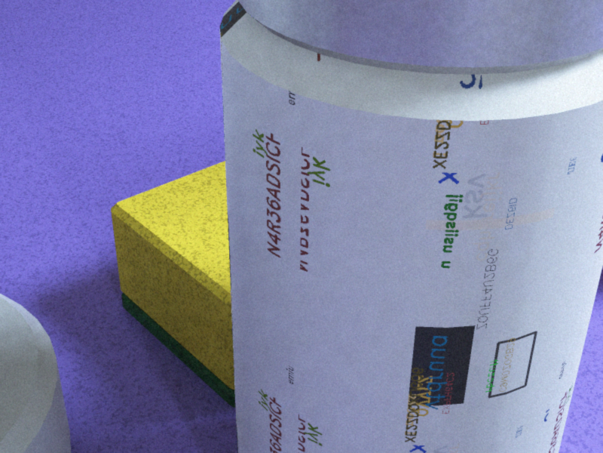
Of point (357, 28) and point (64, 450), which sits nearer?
point (357, 28)

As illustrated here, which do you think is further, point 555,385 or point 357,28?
point 555,385

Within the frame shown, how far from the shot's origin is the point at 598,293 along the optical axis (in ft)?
1.006

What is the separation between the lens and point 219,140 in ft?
1.300

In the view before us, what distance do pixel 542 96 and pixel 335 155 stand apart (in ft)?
0.106

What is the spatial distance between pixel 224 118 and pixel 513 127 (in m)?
0.057

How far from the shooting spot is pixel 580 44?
0.437ft

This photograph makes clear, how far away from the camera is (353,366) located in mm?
161

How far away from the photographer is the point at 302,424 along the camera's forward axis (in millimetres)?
175

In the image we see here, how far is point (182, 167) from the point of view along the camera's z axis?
0.376 metres

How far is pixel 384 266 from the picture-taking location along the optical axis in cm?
14.7

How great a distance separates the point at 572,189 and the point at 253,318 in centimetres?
6.5

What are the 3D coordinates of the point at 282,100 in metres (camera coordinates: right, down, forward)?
(-0.003, -0.020, 0.141)

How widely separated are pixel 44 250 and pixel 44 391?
0.379 ft

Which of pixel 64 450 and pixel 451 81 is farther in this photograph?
pixel 64 450

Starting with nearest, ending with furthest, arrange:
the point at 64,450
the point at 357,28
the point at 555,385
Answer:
the point at 357,28 < the point at 555,385 < the point at 64,450

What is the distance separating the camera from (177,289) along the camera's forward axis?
0.848 feet

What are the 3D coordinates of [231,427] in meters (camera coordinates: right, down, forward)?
(-0.020, 0.056, 0.253)

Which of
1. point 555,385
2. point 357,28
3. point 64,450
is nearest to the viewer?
point 357,28

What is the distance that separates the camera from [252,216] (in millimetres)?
161

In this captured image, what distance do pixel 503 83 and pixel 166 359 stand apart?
6.77 inches

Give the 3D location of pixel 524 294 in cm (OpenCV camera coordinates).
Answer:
(3.8, 1.1, 15.2)

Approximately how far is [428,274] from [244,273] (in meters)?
0.041
